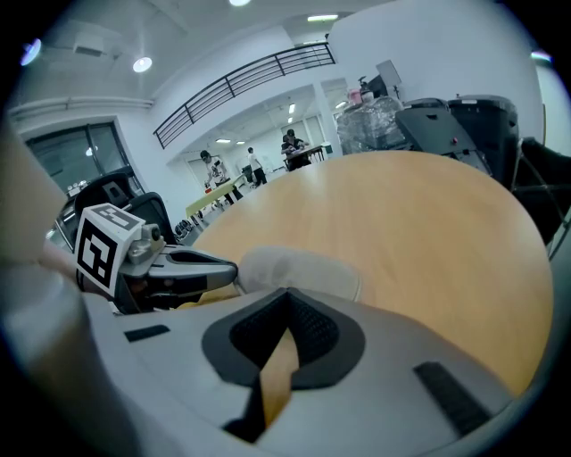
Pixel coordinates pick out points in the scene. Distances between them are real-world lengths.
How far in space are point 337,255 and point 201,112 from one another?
5.125 meters

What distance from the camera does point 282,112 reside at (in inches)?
167.99

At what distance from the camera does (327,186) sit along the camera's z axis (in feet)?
1.350

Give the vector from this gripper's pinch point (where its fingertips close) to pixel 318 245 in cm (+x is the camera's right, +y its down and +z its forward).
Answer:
(5.7, -1.9, 11.2)

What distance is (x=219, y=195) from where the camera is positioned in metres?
1.977

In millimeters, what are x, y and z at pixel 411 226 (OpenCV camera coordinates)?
(196, 3, 169)

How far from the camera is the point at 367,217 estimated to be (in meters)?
0.228

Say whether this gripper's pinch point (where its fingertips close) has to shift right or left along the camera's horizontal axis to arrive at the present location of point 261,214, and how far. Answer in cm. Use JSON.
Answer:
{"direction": "left", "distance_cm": 7.2}

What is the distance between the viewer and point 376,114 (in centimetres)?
79.1

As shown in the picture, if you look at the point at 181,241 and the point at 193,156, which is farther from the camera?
the point at 193,156

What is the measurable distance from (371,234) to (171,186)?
223.57 inches

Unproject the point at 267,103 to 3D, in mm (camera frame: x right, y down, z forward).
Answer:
(-599, -3512, 3108)

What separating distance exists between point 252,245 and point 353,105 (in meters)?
1.406

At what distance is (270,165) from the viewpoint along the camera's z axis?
5.932 meters

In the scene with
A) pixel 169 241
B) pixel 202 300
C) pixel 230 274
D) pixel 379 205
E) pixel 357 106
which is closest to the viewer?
pixel 230 274

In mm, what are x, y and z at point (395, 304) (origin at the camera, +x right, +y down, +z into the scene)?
(110, 82, 103)

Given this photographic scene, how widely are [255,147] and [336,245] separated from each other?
6.542 metres

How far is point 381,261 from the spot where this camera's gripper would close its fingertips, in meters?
0.134

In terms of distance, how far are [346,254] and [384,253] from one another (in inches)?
2.04

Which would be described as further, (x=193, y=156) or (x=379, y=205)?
(x=193, y=156)

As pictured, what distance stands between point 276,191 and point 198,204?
207.7cm

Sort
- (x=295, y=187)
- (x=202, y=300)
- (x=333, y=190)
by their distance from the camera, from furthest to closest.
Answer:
(x=295, y=187) → (x=333, y=190) → (x=202, y=300)

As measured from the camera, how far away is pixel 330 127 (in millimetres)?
3277

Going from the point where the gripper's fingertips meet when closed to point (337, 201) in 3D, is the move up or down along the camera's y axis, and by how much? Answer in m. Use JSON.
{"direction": "up", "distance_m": 0.108}

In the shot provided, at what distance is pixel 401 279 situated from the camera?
0.394 ft

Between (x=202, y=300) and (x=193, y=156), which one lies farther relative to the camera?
(x=193, y=156)

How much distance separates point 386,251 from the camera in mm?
158
